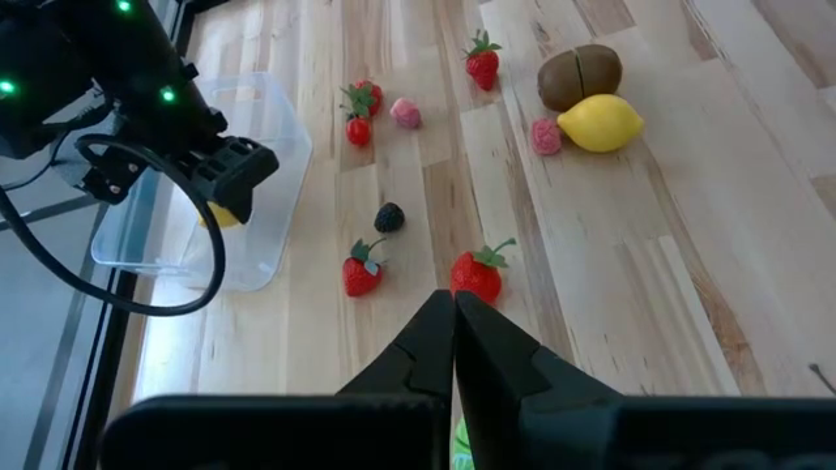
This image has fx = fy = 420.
Query: Is a leftward sweep from the image centre the one that risks meeting the kiwi located at (579, 73)?
Result: No
Query: Which direction in the camera image, right or left, would you advise sending the gripper so it ends up nearer the kiwi located at (579, 73)?
Result: Right
